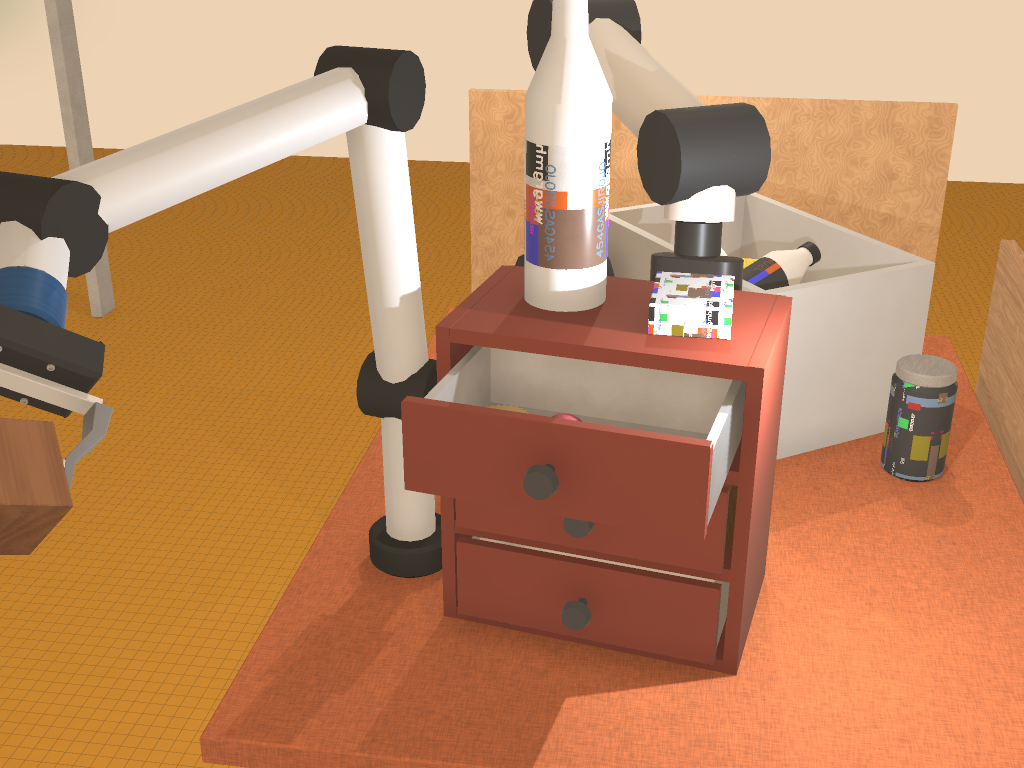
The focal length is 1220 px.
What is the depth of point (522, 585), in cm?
113.4
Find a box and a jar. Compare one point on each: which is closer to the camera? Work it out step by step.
Box: pixel (691, 305), depth ≈ 103.6 cm
Jar: pixel (919, 417), depth ≈ 140.1 cm
Comparison: 103.6 < 140.1
Closer to the camera: box
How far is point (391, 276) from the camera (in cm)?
111.8
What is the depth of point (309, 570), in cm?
126.8
